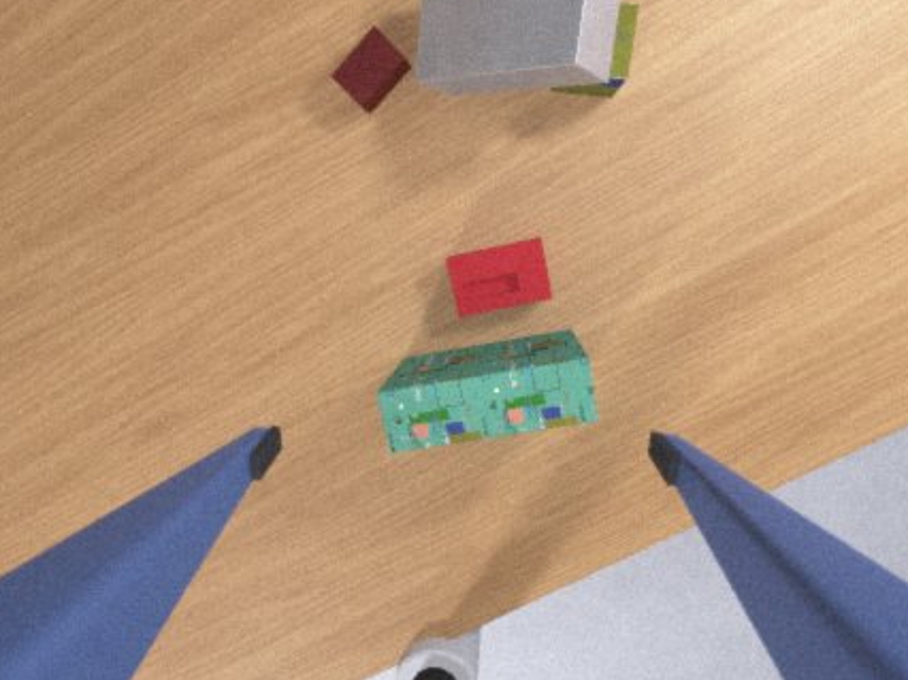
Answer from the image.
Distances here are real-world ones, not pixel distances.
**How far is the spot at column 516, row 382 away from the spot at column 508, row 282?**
4.6 inches.

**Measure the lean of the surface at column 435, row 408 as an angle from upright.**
90°.

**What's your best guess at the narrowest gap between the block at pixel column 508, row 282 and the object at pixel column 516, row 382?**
1.3 inches.

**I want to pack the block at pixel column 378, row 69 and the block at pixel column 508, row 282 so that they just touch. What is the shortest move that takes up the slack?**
5.8 inches.

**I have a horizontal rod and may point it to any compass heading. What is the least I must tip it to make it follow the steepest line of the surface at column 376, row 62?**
0°.

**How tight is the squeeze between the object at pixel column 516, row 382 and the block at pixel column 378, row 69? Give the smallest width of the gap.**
9.1 inches.

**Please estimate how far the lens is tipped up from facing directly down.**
13°.

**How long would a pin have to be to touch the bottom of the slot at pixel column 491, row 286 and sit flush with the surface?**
0.3 inches.

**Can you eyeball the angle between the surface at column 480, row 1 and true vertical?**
53°.

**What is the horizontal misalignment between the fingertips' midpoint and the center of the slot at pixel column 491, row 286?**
0.3 inches.

